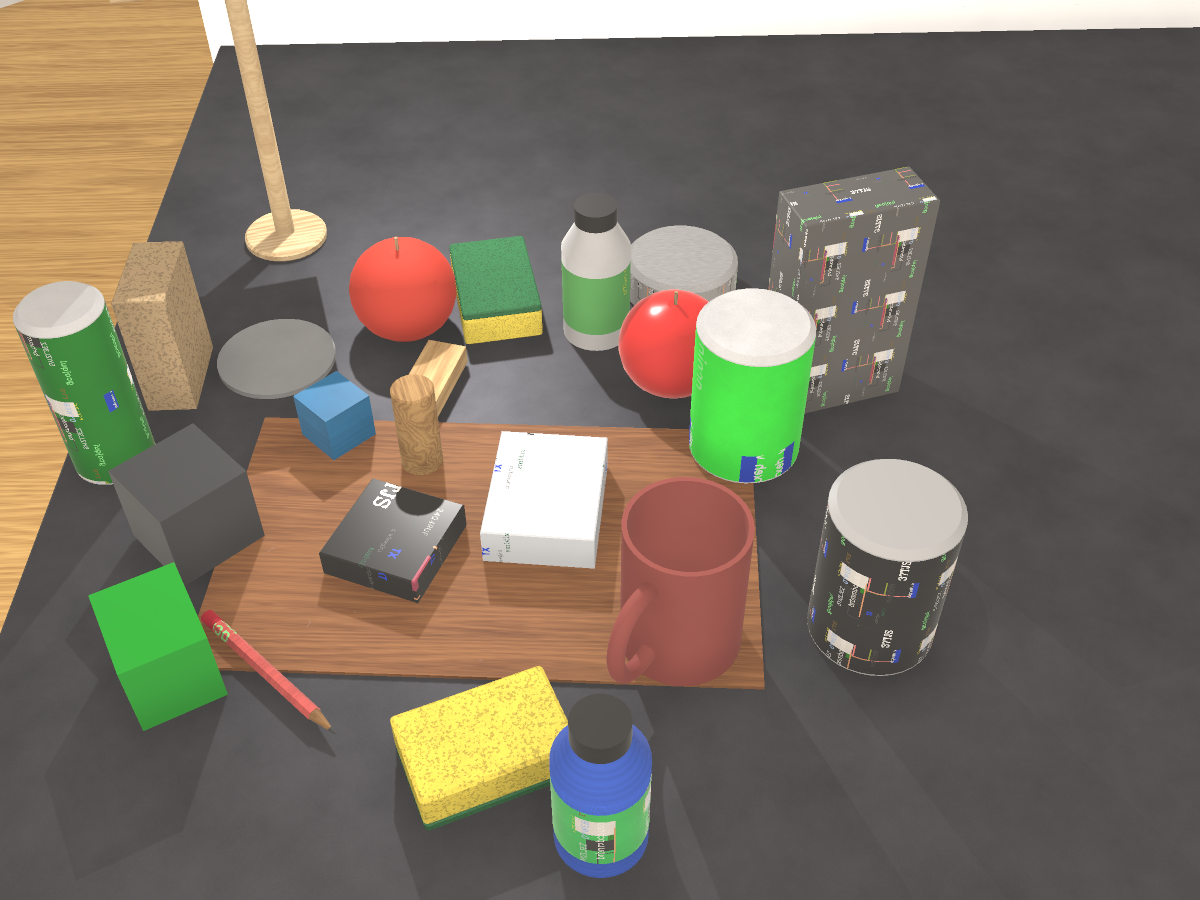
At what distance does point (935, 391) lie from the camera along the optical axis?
2.970ft

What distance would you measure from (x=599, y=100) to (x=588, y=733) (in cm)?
76.2

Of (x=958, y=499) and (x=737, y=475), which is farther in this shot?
(x=737, y=475)

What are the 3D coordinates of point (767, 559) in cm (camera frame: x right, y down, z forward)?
(10.5, 6.8, 79.6)

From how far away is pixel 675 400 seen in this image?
90.0 centimetres

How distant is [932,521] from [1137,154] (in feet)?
2.04

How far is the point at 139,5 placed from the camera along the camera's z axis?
2715 millimetres

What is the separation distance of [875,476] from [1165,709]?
215mm

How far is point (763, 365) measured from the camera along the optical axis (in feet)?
2.50

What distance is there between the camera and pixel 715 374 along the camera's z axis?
2.559 ft

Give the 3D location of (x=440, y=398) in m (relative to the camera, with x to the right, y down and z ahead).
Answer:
(-0.111, -0.036, 0.883)

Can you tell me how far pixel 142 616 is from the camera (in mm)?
699

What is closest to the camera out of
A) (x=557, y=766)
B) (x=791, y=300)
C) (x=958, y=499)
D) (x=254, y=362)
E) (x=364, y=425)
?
(x=557, y=766)

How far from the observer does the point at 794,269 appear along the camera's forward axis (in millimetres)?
803

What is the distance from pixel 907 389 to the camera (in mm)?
907

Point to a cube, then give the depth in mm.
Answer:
(188, 502), 748 mm

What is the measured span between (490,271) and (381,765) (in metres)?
0.41

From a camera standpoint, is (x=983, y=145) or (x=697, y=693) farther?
(x=983, y=145)
